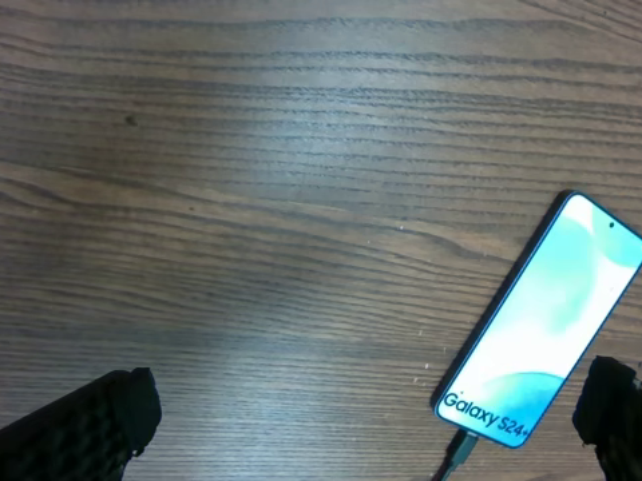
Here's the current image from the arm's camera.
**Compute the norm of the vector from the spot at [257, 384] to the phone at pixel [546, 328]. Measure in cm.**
17.3 cm

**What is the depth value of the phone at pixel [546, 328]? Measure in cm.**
25.3 cm

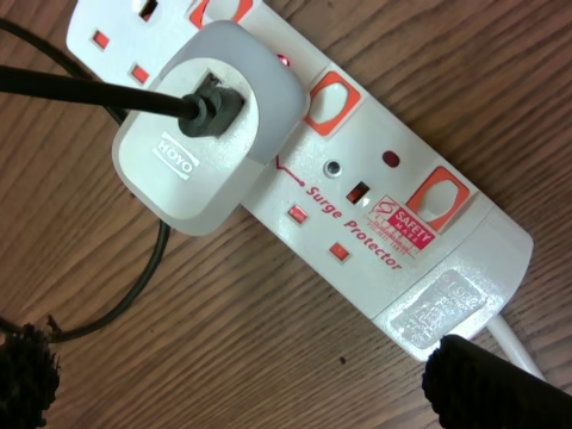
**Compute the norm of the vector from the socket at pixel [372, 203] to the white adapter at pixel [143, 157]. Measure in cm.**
8.5 cm

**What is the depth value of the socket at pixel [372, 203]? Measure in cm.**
15.1 cm

